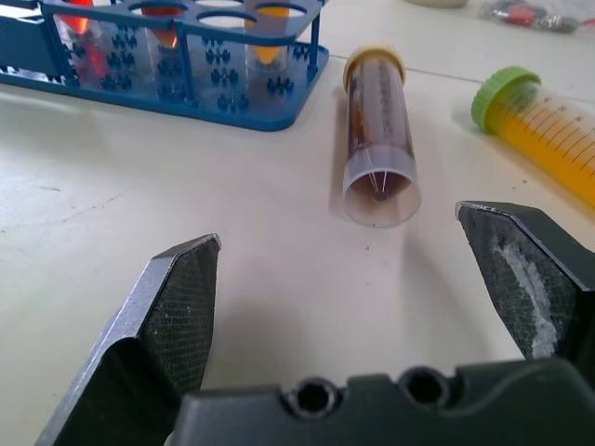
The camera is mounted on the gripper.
whats closer to the camera pixel <45, 65> or pixel <138, 230>
Answer in JSON. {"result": "pixel <138, 230>"}
whats closer to the camera pixel <247, 109> or pixel <210, 268>
Answer in JSON. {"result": "pixel <210, 268>"}
whats closer to the camera pixel <325, 119> or pixel <363, 120>
Answer in JSON. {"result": "pixel <363, 120>"}
What distance is pixel <277, 103> from the camera at (metres)? Round it. Answer in JSON. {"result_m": 0.19}
Measure the straight-line distance from pixel <45, 65> to pixel <247, 109>. Report lengths in metres. Round it. Answer in JSON. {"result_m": 0.11}
What is the true 3D distance from pixel <325, 119> to pixel <138, 230> (metres)? Round it. Answer in JSON. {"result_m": 0.11}
